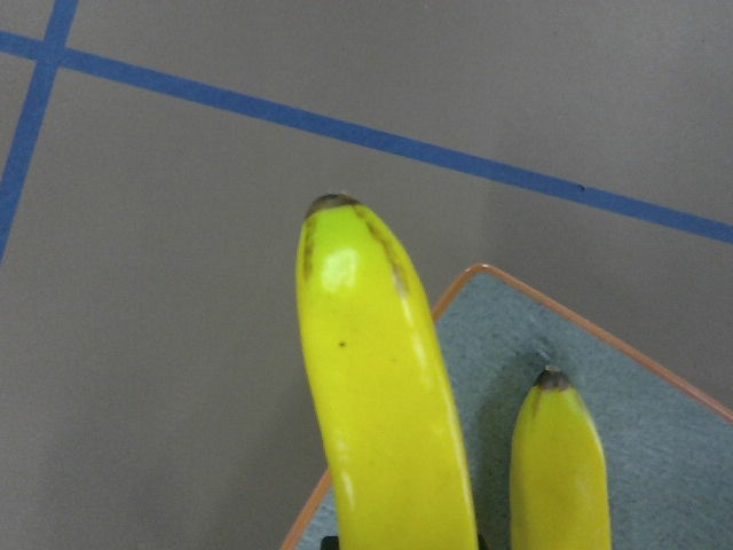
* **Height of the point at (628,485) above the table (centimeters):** 4
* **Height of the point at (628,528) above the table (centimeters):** 4
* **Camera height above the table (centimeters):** 26
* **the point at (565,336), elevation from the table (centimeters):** 6
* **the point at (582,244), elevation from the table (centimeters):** 0
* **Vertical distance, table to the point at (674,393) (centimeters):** 6
